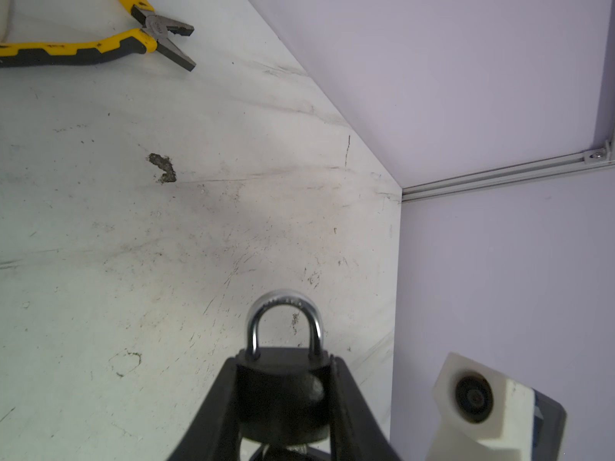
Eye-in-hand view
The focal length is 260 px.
Question: What's the camera depth reading for the point at 560,34?
Answer: 38.0 centimeters.

Question: What is the depth value of the point at 489,411?
Answer: 13.1 centimeters.

Question: Say the depth of the point at 99,317.
Answer: 20.0 centimeters.

Question: Estimate depth: the point at 581,413.
Answer: 47.6 centimeters.

Question: What is the true 3D distance from the point at 489,411 to the point at 481,220?
Answer: 62.3 centimeters.

Question: Given the point at 150,214 and the point at 481,220, return the one farther from the camera.
Answer: The point at 481,220.

Question: What's the straight distance from the point at 581,413 over to the point at 560,34?
Answer: 55.3 centimeters.

Question: Camera distance of the point at 590,24?
Answer: 36.7 centimeters.

